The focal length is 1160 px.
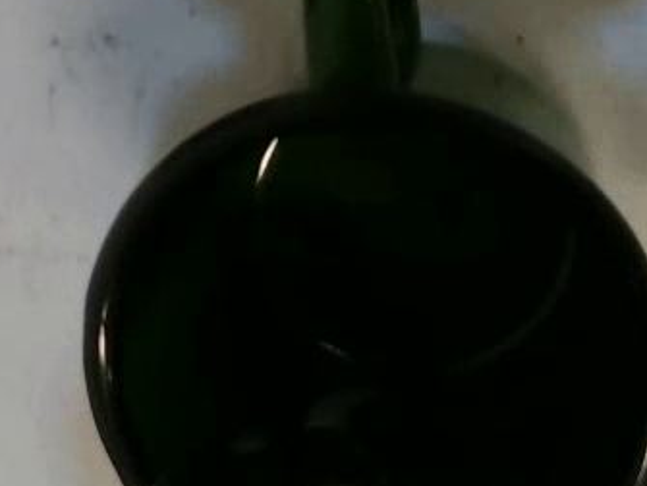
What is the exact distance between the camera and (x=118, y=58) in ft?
0.810

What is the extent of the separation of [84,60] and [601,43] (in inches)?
4.25

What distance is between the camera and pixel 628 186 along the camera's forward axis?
0.240m

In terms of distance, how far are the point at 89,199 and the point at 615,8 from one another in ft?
0.393

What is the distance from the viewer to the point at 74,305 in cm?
27.0

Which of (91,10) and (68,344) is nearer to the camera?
(91,10)

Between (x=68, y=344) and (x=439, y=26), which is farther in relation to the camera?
(x=68, y=344)

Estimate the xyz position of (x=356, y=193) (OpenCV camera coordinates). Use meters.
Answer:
(0.006, -0.010, 0.229)

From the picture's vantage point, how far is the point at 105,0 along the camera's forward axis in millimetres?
243

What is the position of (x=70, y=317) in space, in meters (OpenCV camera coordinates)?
(-0.057, 0.017, 0.271)

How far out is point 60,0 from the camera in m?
0.244

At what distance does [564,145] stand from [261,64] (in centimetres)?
6.5

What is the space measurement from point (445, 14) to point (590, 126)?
3.8 centimetres

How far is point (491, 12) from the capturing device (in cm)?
23.1

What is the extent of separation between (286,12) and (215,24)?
0.015 metres

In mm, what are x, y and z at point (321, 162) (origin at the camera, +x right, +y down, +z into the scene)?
(0, -16, 228)

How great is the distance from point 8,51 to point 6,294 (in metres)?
0.057

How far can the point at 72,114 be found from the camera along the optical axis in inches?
9.96

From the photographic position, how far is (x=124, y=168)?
256mm

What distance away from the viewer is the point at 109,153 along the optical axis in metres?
0.255
